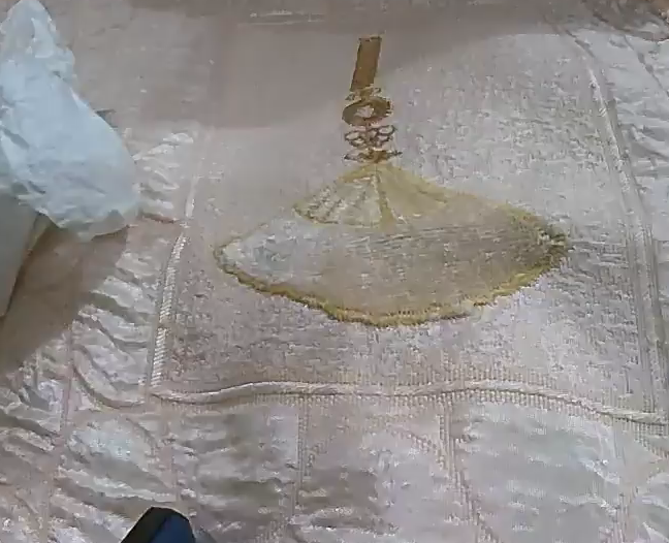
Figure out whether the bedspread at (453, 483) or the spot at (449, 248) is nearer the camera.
bedspread at (453, 483)

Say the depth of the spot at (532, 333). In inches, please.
4.1

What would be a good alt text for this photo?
A pale, textured fabric with a fan-shaped gold design, seen from above with a crinkled whitish item at the left.

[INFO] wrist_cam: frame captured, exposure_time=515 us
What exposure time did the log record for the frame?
The log recorded an exposure time of 515 us.

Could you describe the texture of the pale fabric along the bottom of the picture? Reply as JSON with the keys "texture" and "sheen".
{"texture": "puckered and quilted", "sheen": "slightly shiny"}

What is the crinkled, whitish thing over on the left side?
It looks like a crumpled, pale plastic bag or wrapper.

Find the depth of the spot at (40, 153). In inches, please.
4.6

